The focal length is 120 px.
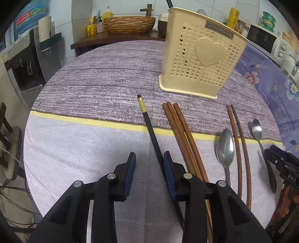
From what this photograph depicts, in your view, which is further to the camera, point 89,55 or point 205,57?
point 89,55

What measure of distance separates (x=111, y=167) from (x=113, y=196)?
6.2cm

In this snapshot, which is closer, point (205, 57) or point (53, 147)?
point (53, 147)

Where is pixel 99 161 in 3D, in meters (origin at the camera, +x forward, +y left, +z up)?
(0.122, 0.060, -0.043)

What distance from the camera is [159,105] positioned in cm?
18.6

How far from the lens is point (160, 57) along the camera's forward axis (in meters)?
0.320

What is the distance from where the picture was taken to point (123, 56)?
30.0cm

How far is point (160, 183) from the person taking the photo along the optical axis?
0.116m

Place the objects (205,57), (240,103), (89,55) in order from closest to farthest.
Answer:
(205,57) → (240,103) → (89,55)

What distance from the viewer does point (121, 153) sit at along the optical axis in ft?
0.433

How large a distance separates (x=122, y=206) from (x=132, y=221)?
0.021 metres

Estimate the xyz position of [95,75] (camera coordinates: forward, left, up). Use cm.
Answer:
(22.7, 12.5, 11.6)

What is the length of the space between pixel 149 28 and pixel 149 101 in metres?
0.751

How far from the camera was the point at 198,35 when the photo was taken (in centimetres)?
11.7

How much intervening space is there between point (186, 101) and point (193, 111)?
0.027 meters

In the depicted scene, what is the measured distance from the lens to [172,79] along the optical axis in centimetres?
19.2

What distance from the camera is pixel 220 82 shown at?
0.183m
